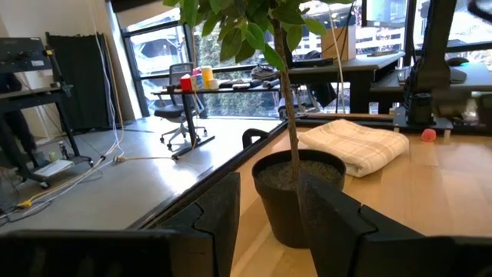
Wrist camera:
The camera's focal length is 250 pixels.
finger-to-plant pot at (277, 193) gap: 17.9cm
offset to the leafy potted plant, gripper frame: left 1.4cm / up 8.2cm / forward 13.7cm
